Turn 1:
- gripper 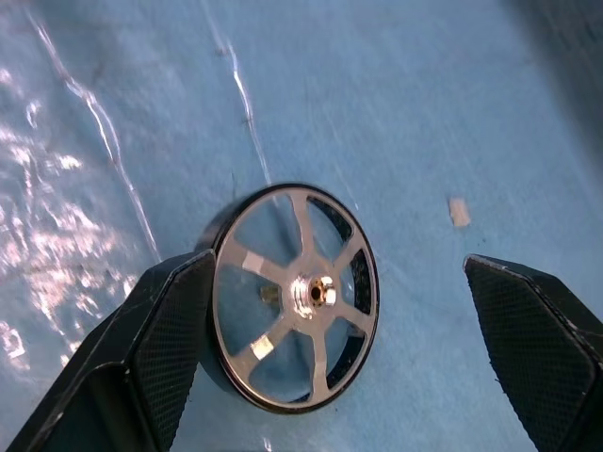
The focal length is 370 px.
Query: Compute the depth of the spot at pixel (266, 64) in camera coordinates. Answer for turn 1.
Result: Estimated at 18.8 cm.
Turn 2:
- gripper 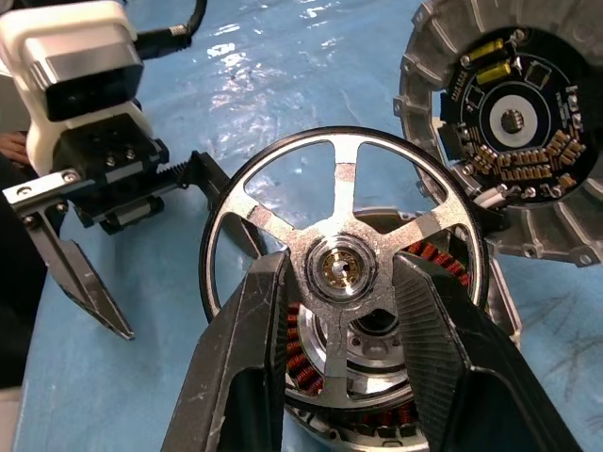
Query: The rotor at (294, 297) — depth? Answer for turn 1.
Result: About 15.3 cm.
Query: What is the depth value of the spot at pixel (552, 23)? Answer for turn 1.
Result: The camera is 34.1 cm from the spot at pixel (552, 23).
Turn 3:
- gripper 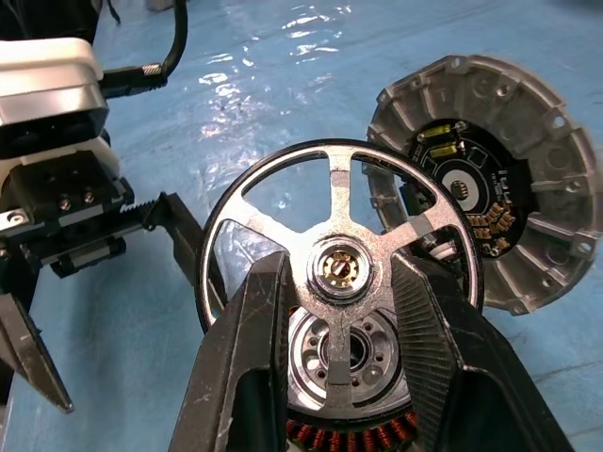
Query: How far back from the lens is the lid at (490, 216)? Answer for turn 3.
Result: I'd say 12.6 cm.
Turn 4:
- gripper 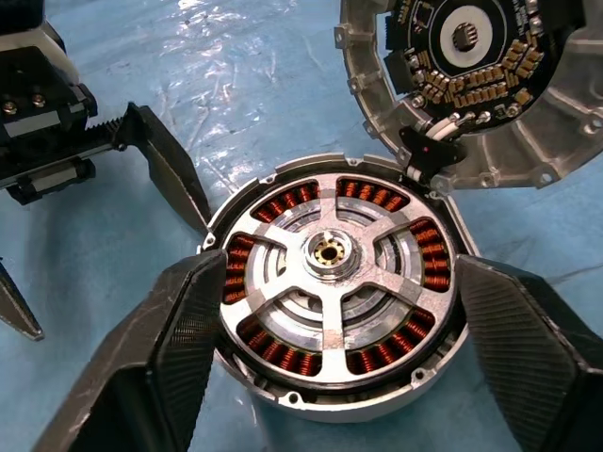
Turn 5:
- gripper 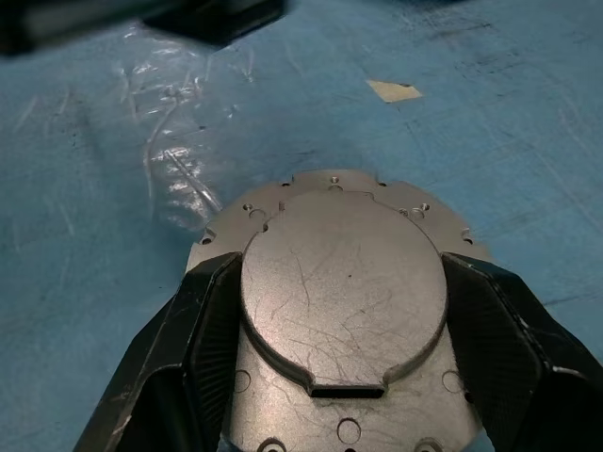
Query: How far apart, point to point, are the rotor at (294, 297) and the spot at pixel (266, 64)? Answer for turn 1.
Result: About 11.8 cm, straight-line.
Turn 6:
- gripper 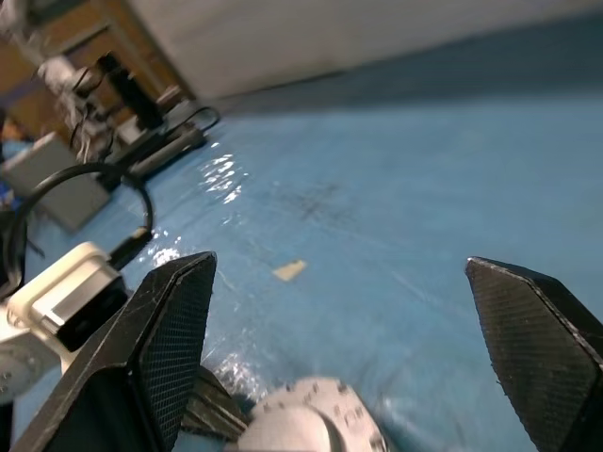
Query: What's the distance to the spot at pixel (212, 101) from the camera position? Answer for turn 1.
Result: That's 17.0 cm.
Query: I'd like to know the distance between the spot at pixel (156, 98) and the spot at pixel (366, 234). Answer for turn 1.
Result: Around 11.4 cm, point to point.
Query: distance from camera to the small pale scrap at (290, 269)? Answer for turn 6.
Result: It's 34.4 cm away.
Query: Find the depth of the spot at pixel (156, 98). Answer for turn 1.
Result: Around 15.9 cm.
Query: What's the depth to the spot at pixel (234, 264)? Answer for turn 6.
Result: Estimated at 40.1 cm.
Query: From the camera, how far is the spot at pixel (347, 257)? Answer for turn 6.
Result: I'd say 31.6 cm.
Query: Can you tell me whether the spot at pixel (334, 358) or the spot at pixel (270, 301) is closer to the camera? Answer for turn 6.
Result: The spot at pixel (334, 358) is the nearer one.
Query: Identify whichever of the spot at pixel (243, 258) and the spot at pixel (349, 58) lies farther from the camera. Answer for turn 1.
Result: I think the spot at pixel (349, 58).
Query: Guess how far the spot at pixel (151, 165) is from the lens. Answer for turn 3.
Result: About 33.5 cm.
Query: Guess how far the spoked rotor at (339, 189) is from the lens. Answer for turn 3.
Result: I'd estimate 10.0 cm.
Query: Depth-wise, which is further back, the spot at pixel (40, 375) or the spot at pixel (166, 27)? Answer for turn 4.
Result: The spot at pixel (166, 27), it's more distant.
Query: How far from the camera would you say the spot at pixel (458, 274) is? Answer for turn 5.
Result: It's roughly 9.0 cm from the lens.
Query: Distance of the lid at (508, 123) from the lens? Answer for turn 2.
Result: Its depth is about 11.6 cm.
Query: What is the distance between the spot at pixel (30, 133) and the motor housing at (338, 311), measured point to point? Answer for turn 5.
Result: Roughly 22.0 cm in a straight line.
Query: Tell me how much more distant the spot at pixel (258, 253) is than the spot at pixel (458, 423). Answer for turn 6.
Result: Roughly 21.3 cm farther from the camera.
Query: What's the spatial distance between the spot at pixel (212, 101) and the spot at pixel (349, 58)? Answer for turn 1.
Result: They're about 9.2 cm apart.
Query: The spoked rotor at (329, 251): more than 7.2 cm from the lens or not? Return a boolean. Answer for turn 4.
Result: true
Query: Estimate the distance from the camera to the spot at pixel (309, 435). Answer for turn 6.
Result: Maybe 17.0 cm.
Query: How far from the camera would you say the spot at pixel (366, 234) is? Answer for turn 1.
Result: I'd say 18.3 cm.
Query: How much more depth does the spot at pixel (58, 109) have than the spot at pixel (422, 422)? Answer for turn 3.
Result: Something like 5.6 cm.
